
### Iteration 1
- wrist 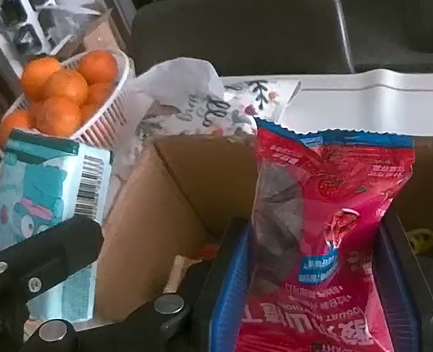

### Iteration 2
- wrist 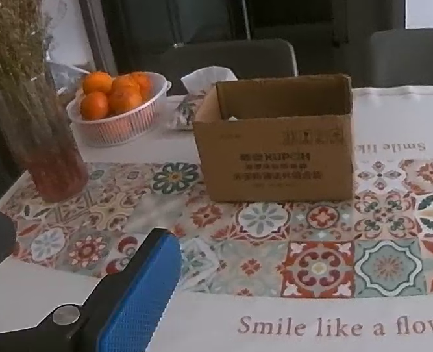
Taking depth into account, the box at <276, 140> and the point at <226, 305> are 240 mm apart.
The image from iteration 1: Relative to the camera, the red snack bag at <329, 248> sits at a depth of 102 mm.
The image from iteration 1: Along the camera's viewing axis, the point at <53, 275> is 124 mm out.
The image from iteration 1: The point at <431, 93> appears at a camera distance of 441 mm.
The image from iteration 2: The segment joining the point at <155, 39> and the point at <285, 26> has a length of 1831 mm.
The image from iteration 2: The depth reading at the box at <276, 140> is 563 mm.
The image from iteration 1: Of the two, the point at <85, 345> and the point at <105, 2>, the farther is the point at <105, 2>.
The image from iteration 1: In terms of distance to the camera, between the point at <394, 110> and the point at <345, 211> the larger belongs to the point at <394, 110>.
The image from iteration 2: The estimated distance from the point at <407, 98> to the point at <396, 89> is 56 mm.
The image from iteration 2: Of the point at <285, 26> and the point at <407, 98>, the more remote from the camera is the point at <285, 26>.
